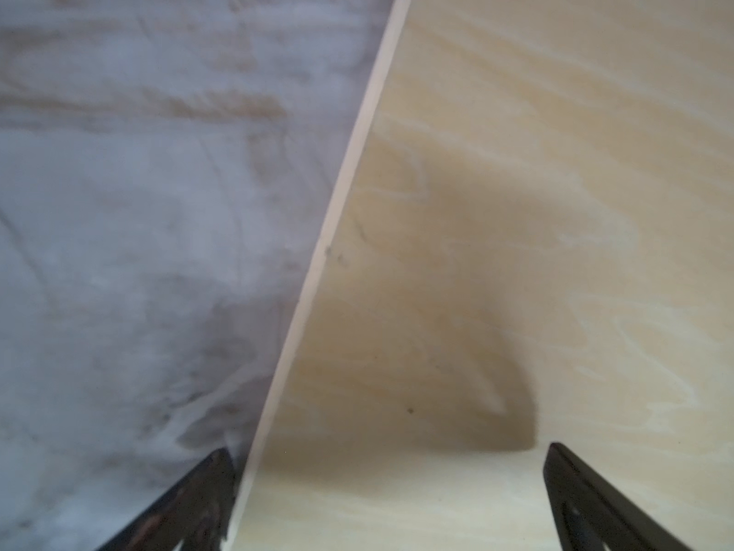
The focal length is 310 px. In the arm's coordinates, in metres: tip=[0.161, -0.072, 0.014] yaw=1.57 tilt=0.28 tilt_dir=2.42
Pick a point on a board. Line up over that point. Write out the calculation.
Board: at (576, 191)
Going straight down, the gripper lands at: (388, 447)
Gap right in the image ~ 0.055 m
Gap up in the image ~ 0.075 m
Image right, in the arm's axes = (cos(yaw), sin(yaw)) = (cos(1.57), sin(1.57)) = (0.001, 1.000)
Image up, in the arm's axes = (-sin(yaw), cos(yaw)) = (-1.000, 0.001)
Move = gap right * image right + gap up * image up = 0.055 * (0.001, 1.000) + 0.075 * (-1.000, 0.001) = (-0.075, 0.055) m
Target = tip + move = (0.161, -0.072) + (-0.075, 0.055) = (0.086, -0.017) m
Length of the move = sqrt((-0.075)**2 + 0.055**2) = 0.093 m
Lined up to begin with (within 0.02 m)? 0.093 >= 0.02, so no
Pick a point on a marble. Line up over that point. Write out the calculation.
Marble: at (99, 239)
Going straight down, the gripper lands at: (388, 447)
Gap right in the image ~ -0.070 m
Gap up in the image ~ 0.065 m
Image right, in the arm's axes = (cos(yaw), sin(yaw)) = (cos(1.57), sin(1.57)) = (0.001, 1.000)
Image up, in the arm's axes = (-sin(yaw), cos(yaw)) = (-1.000, 0.001)
Move = gap right * image right + gap up * image up = -0.070 * (0.001, 1.000) + 0.065 * (-1.000, 0.001) = (-0.065, -0.070) m
Target = tip + move = (0.161, -0.072) + (-0.065, -0.070) = (0.096, -0.142) m
Length of the move = sqrt((-0.065)**2 + (-0.070)**2) = 0.096 m
Lined up to begin with (within 0.02 m)? 0.096 >= 0.02, so no
